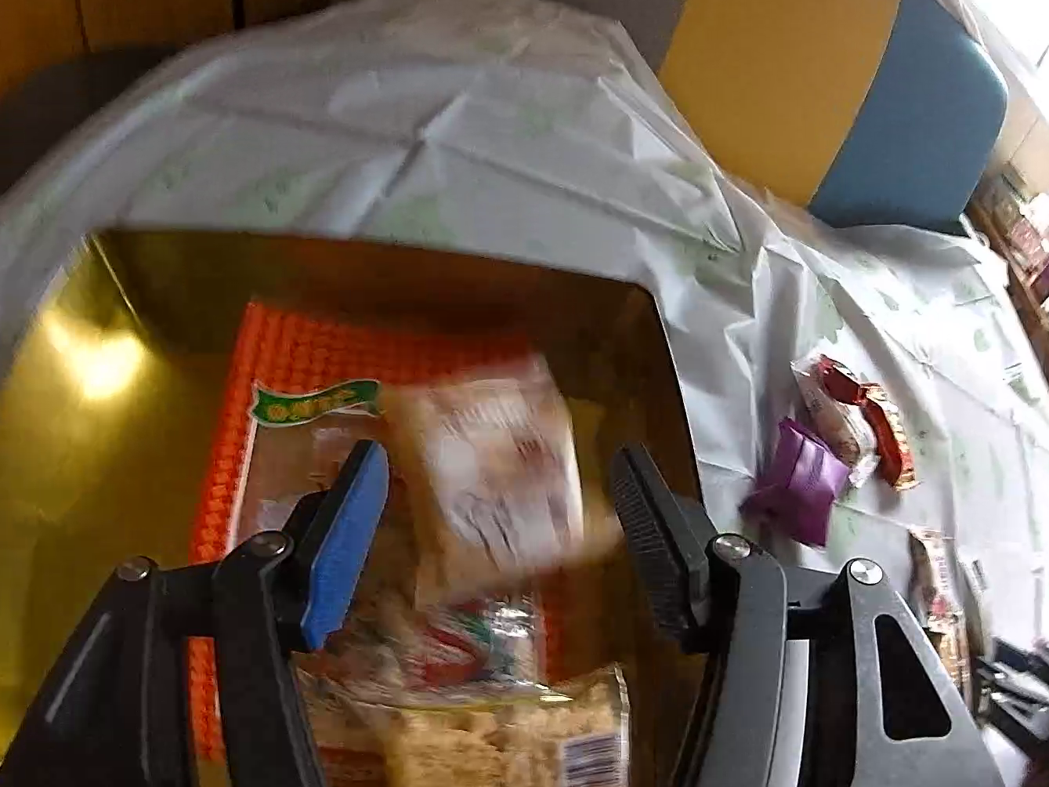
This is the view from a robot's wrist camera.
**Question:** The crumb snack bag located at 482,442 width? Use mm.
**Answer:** 57 mm

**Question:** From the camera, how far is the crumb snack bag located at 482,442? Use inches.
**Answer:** 6.1 in

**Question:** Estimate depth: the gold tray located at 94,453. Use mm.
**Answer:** 157 mm

